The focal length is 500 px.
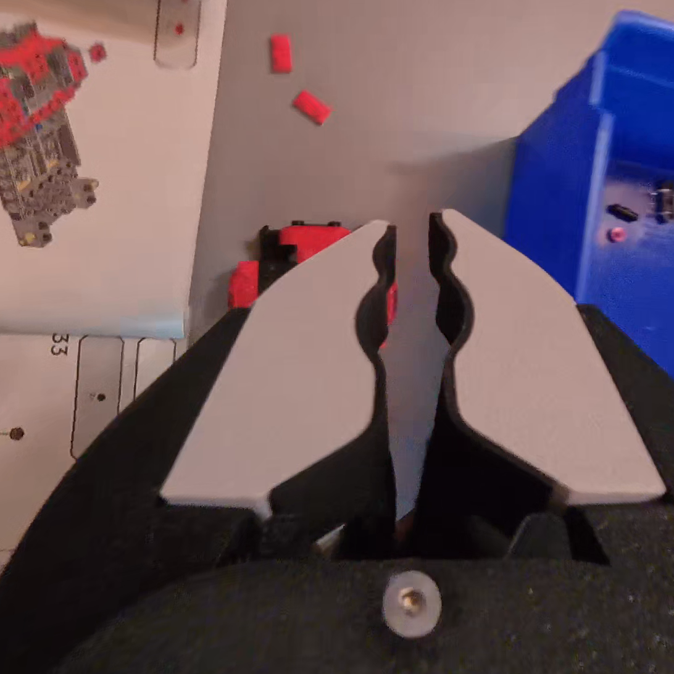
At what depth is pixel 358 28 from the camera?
22.4 cm

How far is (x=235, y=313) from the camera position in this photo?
9.9 centimetres

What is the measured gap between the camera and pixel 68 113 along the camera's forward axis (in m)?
0.215

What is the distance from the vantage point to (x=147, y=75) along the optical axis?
0.217m

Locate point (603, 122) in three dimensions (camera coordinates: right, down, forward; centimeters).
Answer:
(8.6, -7.0, 13.9)

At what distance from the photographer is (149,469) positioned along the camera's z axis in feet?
0.247

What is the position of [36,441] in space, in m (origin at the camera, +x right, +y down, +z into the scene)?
(-0.120, 0.038, 0.241)

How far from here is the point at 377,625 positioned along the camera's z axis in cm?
5.3

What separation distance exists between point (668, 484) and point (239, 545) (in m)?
0.054

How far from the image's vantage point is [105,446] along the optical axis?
0.080 metres

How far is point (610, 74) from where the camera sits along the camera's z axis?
165mm

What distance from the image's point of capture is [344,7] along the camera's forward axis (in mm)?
222

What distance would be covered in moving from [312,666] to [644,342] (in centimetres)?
26.7

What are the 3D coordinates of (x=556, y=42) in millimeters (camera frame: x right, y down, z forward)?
(119, -161, 230)
